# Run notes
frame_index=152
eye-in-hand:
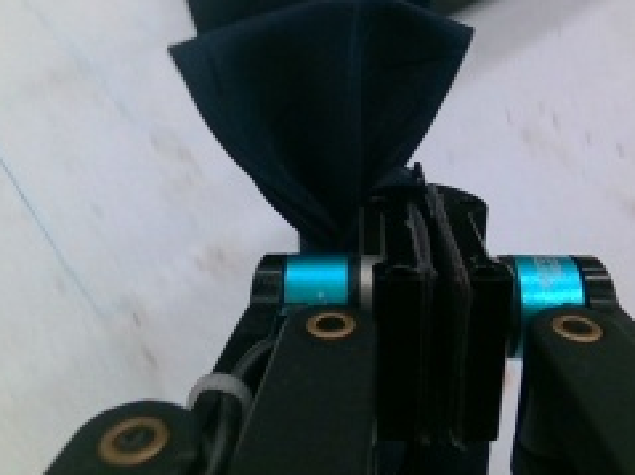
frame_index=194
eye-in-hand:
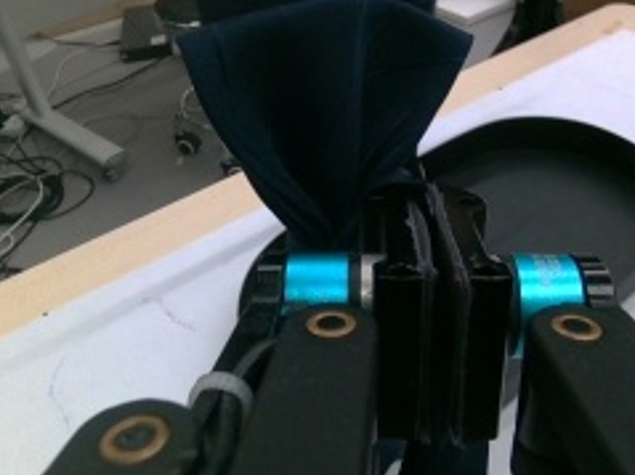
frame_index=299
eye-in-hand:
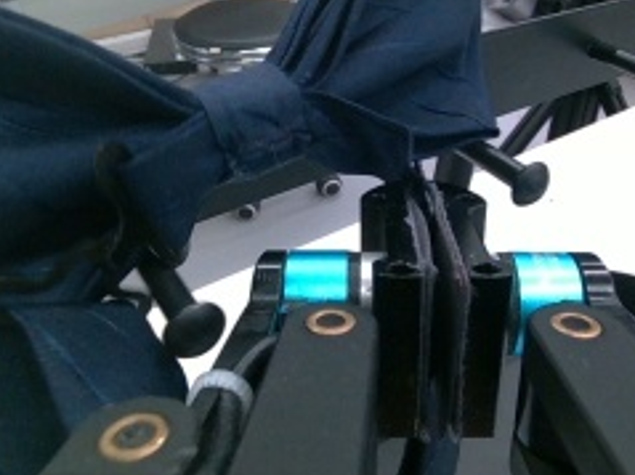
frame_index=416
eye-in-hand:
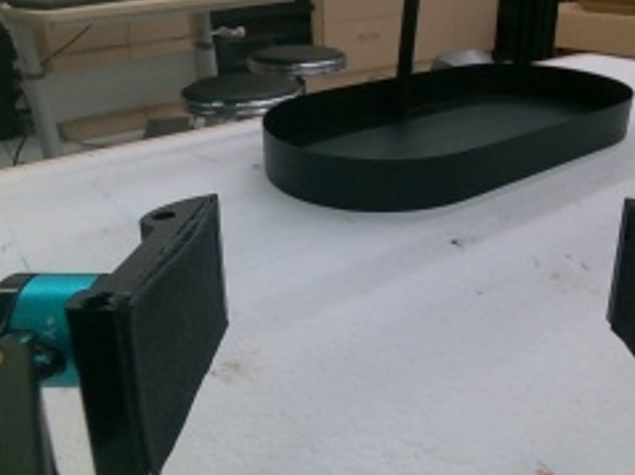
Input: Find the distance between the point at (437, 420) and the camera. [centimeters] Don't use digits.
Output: eighteen centimetres
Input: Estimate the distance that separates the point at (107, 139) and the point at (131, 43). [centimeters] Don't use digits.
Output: forty-three centimetres
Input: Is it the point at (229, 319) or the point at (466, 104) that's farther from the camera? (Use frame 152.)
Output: the point at (466, 104)
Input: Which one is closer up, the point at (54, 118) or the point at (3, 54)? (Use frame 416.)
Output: the point at (54, 118)
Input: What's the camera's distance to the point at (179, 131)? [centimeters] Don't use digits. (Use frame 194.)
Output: one hundred sixty-six centimetres
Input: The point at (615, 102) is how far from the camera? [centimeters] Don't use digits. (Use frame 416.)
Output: forty-three centimetres
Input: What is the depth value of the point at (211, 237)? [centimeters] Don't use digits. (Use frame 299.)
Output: one hundred forty-two centimetres
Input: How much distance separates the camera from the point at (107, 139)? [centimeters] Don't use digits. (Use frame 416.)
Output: two hundred fifty-three centimetres
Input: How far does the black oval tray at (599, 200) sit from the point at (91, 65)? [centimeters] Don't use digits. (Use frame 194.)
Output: two hundred ten centimetres
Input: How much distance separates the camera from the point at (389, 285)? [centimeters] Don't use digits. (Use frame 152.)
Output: eight centimetres
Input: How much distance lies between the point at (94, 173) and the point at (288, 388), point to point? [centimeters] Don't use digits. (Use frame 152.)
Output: twenty centimetres
